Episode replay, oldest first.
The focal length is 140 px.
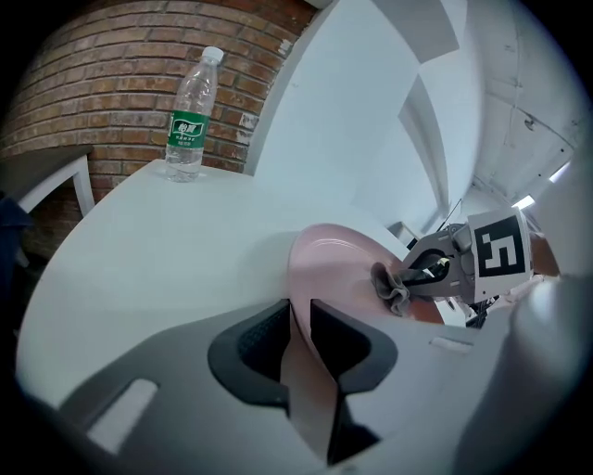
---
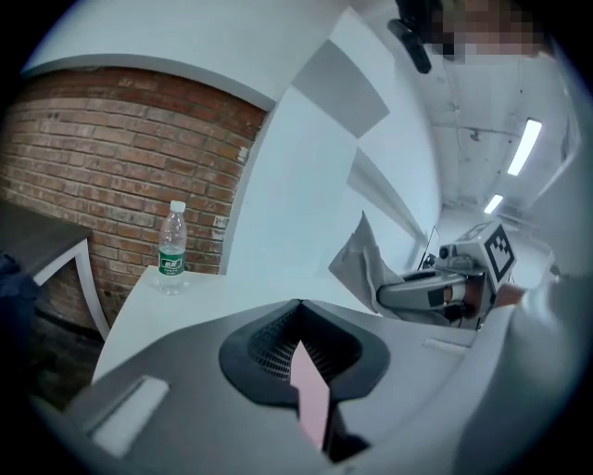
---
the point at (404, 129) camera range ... 35.0 inches.
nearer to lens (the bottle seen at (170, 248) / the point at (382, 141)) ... The bottle seen at (170, 248).
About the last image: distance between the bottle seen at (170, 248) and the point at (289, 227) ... 15.1 inches.
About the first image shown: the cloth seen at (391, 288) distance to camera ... 6.4 inches.
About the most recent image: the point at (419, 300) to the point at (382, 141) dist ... 40.2 inches.
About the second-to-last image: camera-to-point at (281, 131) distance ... 12.2 inches.
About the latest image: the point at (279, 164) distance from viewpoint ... 17.2 inches.
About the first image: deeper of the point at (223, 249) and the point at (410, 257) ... The point at (410, 257).
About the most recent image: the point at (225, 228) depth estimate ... 22.9 inches.
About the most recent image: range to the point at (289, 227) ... 20.9 inches.
